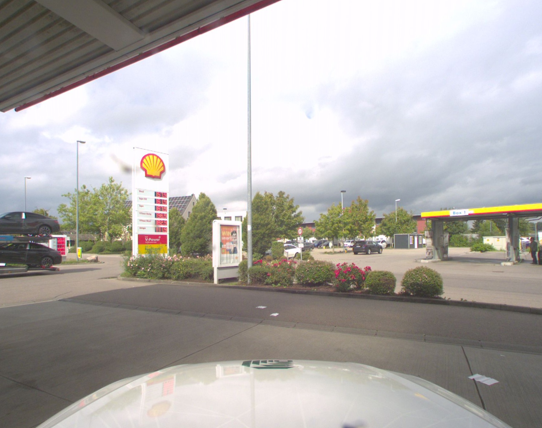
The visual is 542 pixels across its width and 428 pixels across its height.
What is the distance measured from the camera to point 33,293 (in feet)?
35.4

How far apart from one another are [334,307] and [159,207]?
13.6 metres

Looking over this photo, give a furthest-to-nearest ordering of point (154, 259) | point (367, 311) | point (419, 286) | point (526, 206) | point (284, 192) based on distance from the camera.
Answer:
point (284, 192), point (526, 206), point (154, 259), point (419, 286), point (367, 311)

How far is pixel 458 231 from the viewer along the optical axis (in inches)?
2840

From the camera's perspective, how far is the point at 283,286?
1045cm

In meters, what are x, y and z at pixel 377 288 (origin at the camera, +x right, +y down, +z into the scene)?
(3.03, 2.11, 8.78)

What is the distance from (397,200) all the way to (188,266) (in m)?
47.6

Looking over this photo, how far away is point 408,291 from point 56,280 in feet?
54.4

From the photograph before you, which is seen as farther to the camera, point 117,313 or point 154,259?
point 154,259

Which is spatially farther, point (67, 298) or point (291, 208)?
point (291, 208)

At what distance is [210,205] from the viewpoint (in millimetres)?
33672

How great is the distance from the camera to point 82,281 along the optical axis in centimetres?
1531

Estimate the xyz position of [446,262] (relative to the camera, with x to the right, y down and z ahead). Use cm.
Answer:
(1265, 350, 2246)

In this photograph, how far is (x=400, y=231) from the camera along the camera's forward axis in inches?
2189

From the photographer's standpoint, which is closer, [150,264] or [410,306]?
[410,306]

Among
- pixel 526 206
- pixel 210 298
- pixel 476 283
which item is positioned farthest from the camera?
pixel 526 206

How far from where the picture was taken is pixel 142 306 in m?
8.13

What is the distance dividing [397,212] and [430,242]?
112ft

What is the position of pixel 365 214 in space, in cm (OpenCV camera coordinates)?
(1256, 19, 4170)

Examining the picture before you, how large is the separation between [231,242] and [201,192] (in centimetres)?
2207

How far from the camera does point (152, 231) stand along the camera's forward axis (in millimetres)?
17491

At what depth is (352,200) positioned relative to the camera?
42480 millimetres

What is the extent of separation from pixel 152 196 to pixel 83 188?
62857mm
